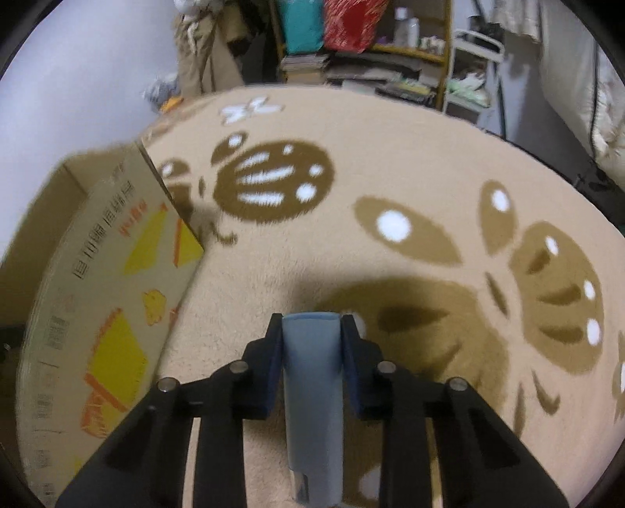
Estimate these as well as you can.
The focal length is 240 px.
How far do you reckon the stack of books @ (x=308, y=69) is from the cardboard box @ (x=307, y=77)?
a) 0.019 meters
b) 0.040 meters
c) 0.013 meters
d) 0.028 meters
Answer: b)
